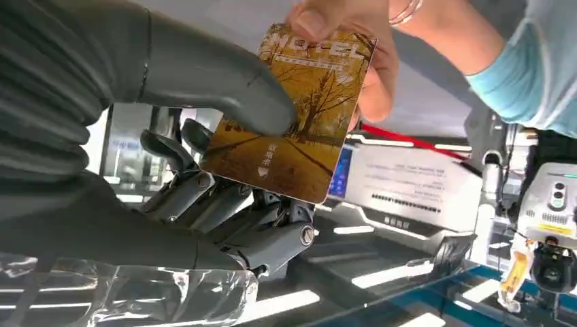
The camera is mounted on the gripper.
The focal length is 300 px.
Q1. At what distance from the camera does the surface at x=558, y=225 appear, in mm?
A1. Approximately 1337 mm

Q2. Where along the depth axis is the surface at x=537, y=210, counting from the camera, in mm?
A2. Approximately 1389 mm

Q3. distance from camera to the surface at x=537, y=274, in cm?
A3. Approximately 148 cm

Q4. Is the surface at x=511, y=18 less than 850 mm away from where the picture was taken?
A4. No

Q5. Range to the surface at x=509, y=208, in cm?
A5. Approximately 152 cm

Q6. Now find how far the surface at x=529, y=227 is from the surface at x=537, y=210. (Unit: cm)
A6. Approximately 9 cm

